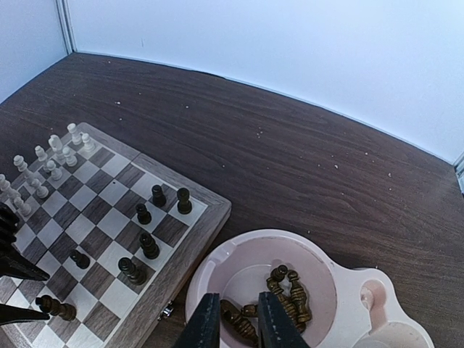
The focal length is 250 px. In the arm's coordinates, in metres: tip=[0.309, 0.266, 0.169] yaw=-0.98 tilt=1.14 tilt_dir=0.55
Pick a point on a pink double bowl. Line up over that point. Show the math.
Pink double bowl: at (358, 313)
Spot straight below the gripper: (226, 330)
Offset right in the picture ≈ 0.122 m
Offset up in the picture ≈ 0.002 m
Picture right, in the arm's axes = (cos(yaw), sin(yaw)) = (cos(-0.98), sin(-0.98)) = (0.557, -0.830)
Picture up, in the arm's axes = (-sin(yaw), cos(yaw)) = (0.830, 0.557)
Move = offset right × picture right + offset up × picture up = 0.122 × (0.557, -0.830) + 0.002 × (0.830, 0.557) = (0.070, -0.100) m
New position = tip + move = (0.309, 0.266) + (0.070, -0.100) = (0.379, 0.166) m
Length of the move = √(0.070² + (-0.100)²) = 0.122 m
Lined up to begin with (within 0.02 m)? 0.122 ≥ 0.02, so no
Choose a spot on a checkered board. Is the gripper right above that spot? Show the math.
Checkered board: at (88, 215)
Spot straight below the gripper: (226, 330)
Offset right in the picture ≈ -0.165 m
Offset up in the picture ≈ 0.108 m
Picture right, in the arm's axes = (cos(yaw), sin(yaw)) = (cos(-0.98), sin(-0.98)) = (0.557, -0.830)
Picture up, in the arm's axes = (-sin(yaw), cos(yaw)) = (0.830, 0.557)
Move = offset right × picture right + offset up × picture up = -0.165 × (0.557, -0.830) + 0.108 × (0.830, 0.557) = (-0.002, 0.197) m
New position = tip + move = (0.309, 0.266) + (-0.002, 0.197) = (0.307, 0.463) m
Length of the move = √((-0.002)² + 0.197²) = 0.197 m
Lined up (within 0.02 m)? 0.197 ≥ 0.02, so no
